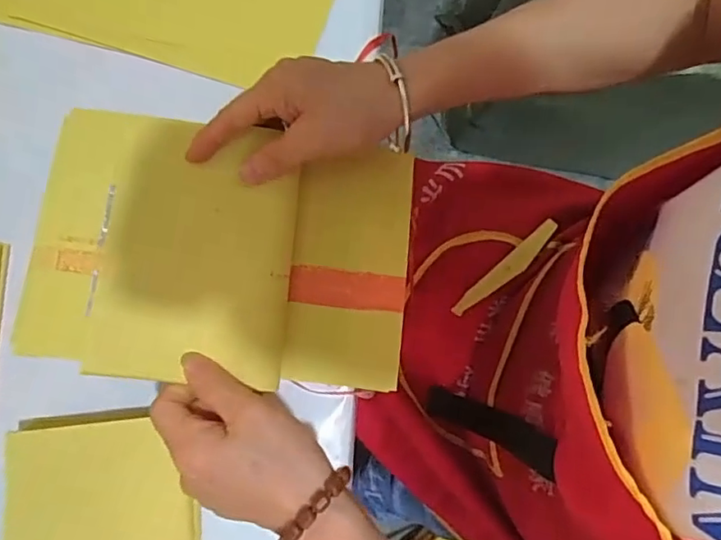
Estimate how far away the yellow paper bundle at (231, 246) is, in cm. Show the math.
Endpoints: (33, 238), (406, 281)
Physical size: about 23.0 cm
Size in pixels = sqrt((406 - 33)^2 + (281 - 238)^2) = 375 px
Focal length: about 550 px
Distance from the camera = focal length * physical size / size in pixels = 550 * 23.0 / 375 = 33.7 cm
